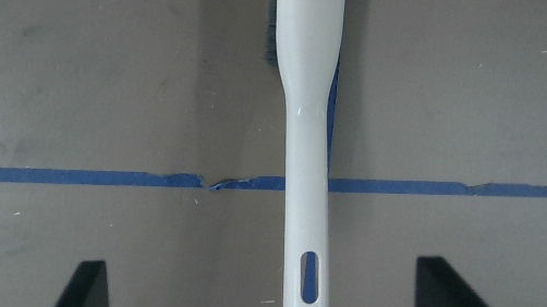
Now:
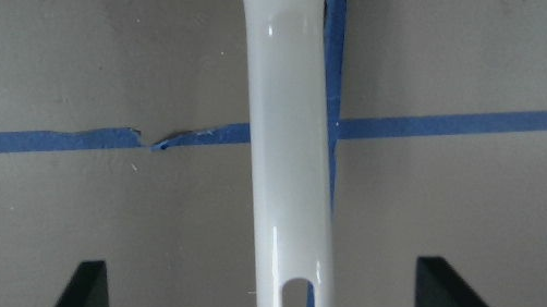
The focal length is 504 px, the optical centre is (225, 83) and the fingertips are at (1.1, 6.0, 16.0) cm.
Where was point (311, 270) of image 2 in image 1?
[318, 250]
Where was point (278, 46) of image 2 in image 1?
[304, 123]
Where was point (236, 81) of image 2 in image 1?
[267, 148]
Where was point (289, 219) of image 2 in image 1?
[307, 218]
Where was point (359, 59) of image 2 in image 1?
[341, 140]
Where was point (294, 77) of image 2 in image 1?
[312, 141]
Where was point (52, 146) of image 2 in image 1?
[146, 183]
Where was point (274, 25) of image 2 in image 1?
[302, 111]
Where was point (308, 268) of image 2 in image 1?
[316, 248]
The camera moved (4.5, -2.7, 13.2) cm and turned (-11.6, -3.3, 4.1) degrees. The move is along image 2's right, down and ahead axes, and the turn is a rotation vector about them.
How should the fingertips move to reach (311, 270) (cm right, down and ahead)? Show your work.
Same point in image 1: (318, 250)
Lens distortion: small
With the camera's turn undone = (318, 250) rotated by (11.6, 3.3, -4.1) degrees = (352, 136)
Parallax in y = 136 - 270 = -134 px
Pixels from centre = 136 - 83 = 53 px
Depth = (focal length * move down - pixels from centre * move ahead) / parallax = (504 * (-2.7) - 53 * 13.2) / (-134) = (-1360.8 - 699.6) / (-134) = -2060.4 / (-134) = 15.4 cm
Right of the camera = (x - centre x) * depth / focal length = (311 - 225) * 15.4 / 504 = 2.6 cm
Down from the camera = (y - centre y) * depth / focal length = (270 - 83) * 15.4 / 504 = 5.7 cm
Offset = (right, down, depth) - fingertips = (2.6, 5.7, 15.4) - (1.1, 6.0, 16.0) = (1.5, -0.3, -0.6) cm
Is that point where the fingertips would close? yes
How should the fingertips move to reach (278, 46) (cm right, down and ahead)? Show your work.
Same point in image 1: (304, 123)
Lens distortion: small
With the camera's turn undone = (304, 123) rotated by (11.6, 3.3, -4.1) degrees = (334, 14)
Parallax in x = 334 - 278 = 56 px
Pixels from centre = 334 - 225 = 109 px
Depth = (focal length * move right - pixels from centre * move ahead) / parallax = (504 * 4.5 - 109 * 13.2) / 56 = (2268 - 1438.8) / 56 = 829.2 / 56 = 14.8 cm
Right of the camera = (x - centre x) * depth / focal length = (278 - 225) * 14.8 / 504 = 1.6 cm
Down from the camera = (y - centre y) * depth / focal length = (46 - 83) * 14.8 / 504 = -1.1 cm
Offset = (right, down, depth) - fingertips = (1.6, -1.1, 14.8) - (1.1, 6.0, 16.0) = (0.5, -7.1, -1.2) cm
Is that point where the fingertips would close? no
